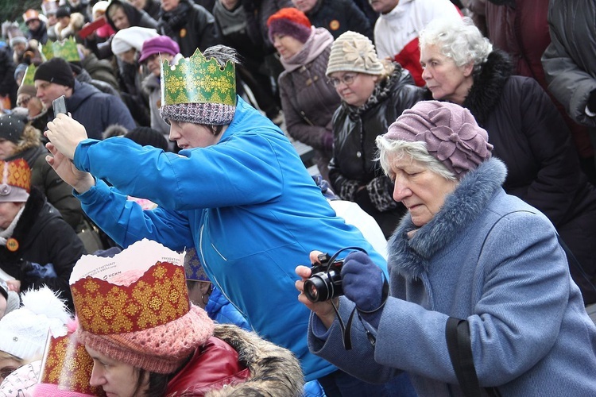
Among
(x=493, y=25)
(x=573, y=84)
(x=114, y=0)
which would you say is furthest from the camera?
(x=114, y=0)

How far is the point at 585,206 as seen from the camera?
16.1 feet

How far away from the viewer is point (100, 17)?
12.3 meters

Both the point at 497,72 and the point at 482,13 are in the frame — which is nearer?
the point at 497,72

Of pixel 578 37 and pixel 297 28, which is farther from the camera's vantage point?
pixel 297 28

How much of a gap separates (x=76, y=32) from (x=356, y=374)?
1081 centimetres

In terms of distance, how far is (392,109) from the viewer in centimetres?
530

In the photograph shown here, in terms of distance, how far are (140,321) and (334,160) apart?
3.27 m

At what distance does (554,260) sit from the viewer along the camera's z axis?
2.49 meters

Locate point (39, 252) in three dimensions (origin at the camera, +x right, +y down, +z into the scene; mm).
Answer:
(-1721, 357, 5664)

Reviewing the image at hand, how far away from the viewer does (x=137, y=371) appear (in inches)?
104

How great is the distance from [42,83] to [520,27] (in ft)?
14.6

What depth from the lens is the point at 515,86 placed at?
15.6 feet

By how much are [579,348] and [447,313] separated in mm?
402

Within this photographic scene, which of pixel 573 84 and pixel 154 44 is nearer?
pixel 573 84

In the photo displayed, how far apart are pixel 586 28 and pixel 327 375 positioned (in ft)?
8.28

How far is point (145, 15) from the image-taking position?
34.0 feet

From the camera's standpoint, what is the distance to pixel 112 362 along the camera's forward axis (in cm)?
263

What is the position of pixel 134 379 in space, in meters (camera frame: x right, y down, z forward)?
(-0.51, 0.57, 2.65)

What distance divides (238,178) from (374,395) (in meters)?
1.05

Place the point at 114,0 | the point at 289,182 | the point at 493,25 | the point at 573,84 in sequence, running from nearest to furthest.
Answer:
the point at 289,182 < the point at 573,84 < the point at 493,25 < the point at 114,0

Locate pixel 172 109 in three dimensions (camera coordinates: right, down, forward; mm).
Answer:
(-518, -364, 3502)

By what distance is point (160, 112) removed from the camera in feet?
11.9
